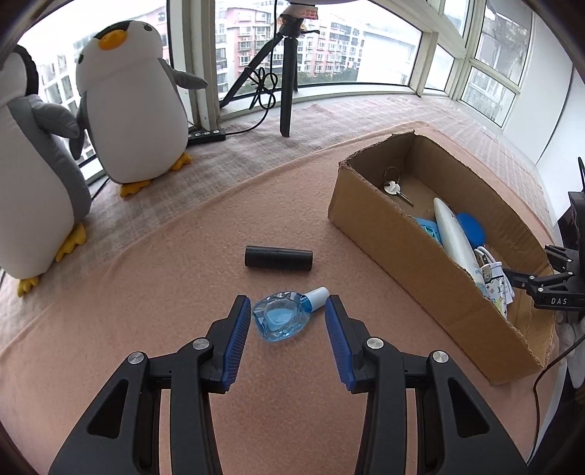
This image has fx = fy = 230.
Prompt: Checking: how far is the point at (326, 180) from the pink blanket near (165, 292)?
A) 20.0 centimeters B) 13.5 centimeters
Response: A) 20.0 centimeters

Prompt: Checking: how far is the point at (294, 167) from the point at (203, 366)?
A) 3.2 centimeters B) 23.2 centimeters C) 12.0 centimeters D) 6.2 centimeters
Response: B) 23.2 centimeters

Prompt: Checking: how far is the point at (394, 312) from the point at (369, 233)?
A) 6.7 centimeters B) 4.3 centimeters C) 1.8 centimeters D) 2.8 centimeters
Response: A) 6.7 centimeters

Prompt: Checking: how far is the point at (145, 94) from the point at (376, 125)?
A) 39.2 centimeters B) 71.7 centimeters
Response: A) 39.2 centimeters

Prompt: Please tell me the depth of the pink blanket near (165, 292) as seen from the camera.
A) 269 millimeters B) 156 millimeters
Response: B) 156 millimeters

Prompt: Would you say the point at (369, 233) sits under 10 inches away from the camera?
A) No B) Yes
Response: B) Yes

